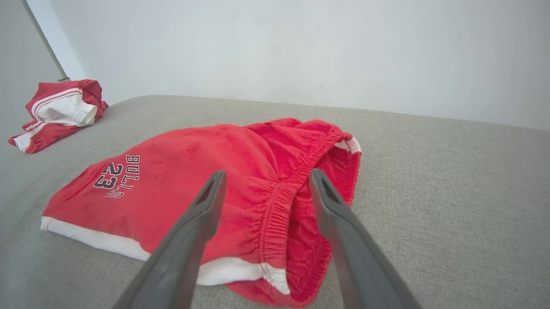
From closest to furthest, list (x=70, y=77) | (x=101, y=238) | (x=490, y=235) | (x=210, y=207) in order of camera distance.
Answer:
(x=210, y=207) < (x=490, y=235) < (x=101, y=238) < (x=70, y=77)

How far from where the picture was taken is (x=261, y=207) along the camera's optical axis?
0.156 metres

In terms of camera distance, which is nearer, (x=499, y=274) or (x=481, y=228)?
(x=499, y=274)

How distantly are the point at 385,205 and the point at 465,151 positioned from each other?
168 millimetres

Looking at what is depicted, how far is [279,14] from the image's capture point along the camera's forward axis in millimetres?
524

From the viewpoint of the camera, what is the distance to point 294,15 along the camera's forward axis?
1.684 feet

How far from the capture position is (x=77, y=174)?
1.013 feet

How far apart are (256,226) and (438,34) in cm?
56.4

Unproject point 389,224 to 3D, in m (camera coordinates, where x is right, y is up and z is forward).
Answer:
(0.105, -0.049, 0.198)

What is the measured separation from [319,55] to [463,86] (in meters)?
0.340

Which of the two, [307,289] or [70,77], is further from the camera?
[70,77]

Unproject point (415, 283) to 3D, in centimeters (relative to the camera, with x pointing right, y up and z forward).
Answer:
(10.6, -8.6, 15.9)

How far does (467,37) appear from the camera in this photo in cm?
41.4

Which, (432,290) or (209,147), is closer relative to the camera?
(432,290)

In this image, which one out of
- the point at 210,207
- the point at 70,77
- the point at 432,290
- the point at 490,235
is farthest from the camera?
the point at 70,77

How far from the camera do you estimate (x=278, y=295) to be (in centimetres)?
14.2

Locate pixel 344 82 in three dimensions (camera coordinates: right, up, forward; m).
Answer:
(0.176, 0.240, 0.555)

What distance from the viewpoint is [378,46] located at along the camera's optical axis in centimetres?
48.4

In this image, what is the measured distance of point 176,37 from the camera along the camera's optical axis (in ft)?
2.195

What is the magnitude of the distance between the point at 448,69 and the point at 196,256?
2.027ft

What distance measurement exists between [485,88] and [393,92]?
0.186 m

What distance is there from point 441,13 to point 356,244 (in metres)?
0.577

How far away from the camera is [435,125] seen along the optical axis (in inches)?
13.60
